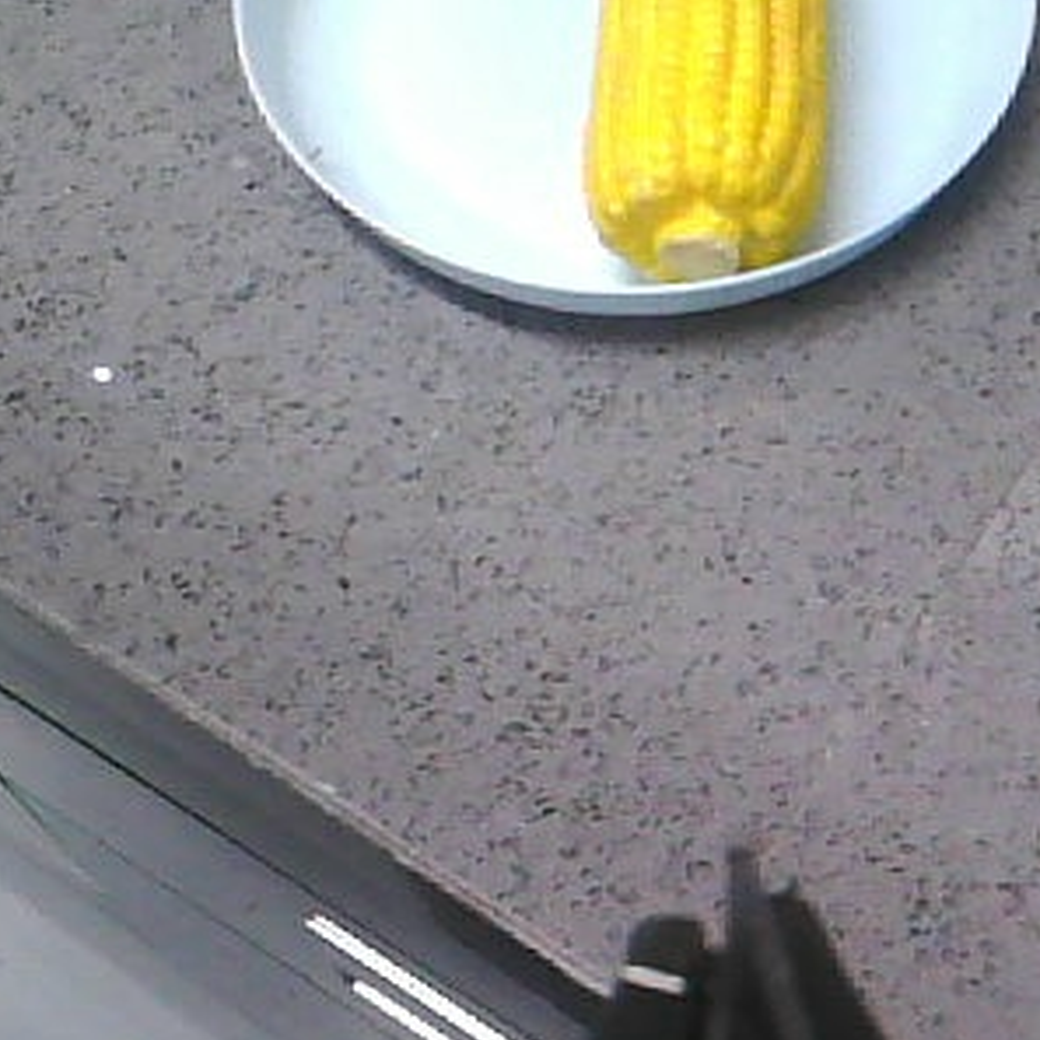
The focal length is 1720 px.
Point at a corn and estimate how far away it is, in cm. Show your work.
Position in the image: (702, 155)
Edges: (600, 26), (824, 26)
Size in the image = 824 - 600 = 224 px
Physical size: about 4.8 cm
Depth = focal length * physical size / size in the image = 1720 * 4.8 / 224 = 36.9 cm
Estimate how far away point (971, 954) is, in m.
0.31
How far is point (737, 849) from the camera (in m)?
0.31
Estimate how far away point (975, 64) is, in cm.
40.1
